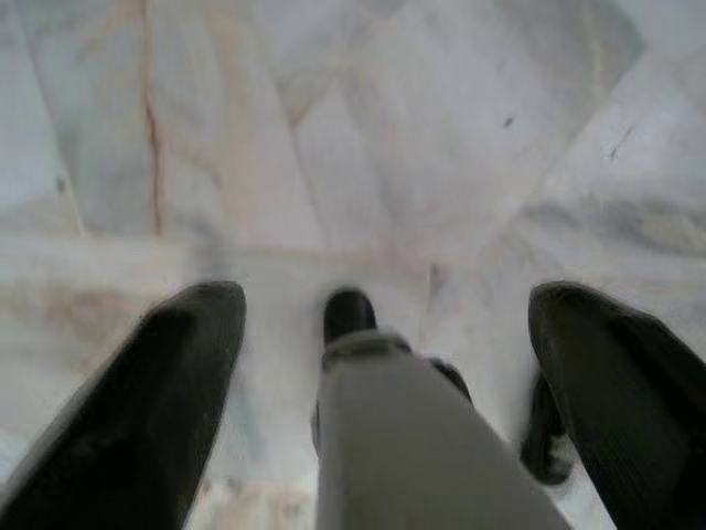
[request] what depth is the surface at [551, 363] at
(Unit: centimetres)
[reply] Its depth is about 9.4 cm.
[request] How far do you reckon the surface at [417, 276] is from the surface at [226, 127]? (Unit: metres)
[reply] Looks like 0.342 m.
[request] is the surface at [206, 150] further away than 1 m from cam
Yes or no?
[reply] no
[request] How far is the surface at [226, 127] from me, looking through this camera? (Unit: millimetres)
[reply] Its depth is about 638 mm.
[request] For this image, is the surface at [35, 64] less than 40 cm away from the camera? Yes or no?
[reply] no
